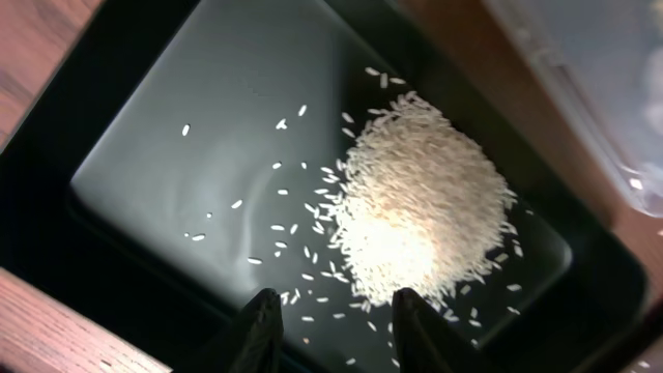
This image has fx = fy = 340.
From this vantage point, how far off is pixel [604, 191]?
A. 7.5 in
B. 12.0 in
A. 7.5 in

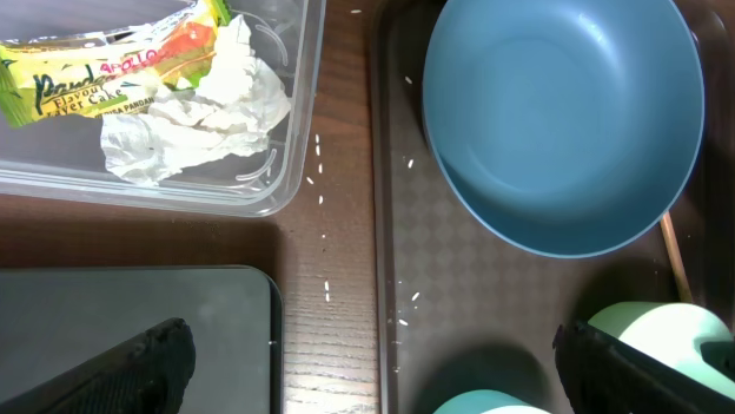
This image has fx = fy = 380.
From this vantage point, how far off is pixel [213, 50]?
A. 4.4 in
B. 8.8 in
B. 8.8 in

